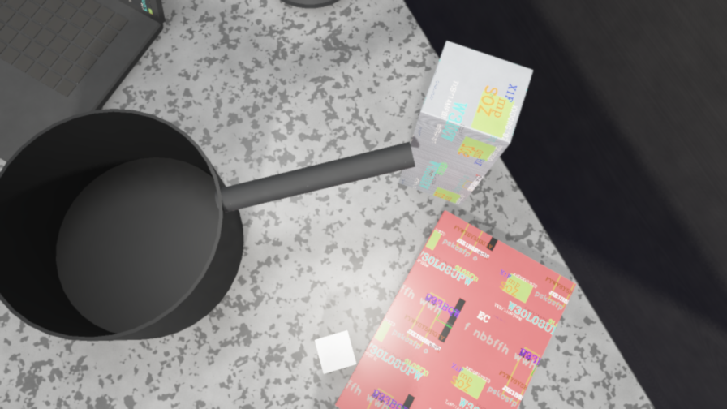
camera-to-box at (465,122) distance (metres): 0.414
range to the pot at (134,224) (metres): 0.571
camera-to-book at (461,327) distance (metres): 0.549
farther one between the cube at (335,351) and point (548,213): point (548,213)
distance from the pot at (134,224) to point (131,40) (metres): 0.211
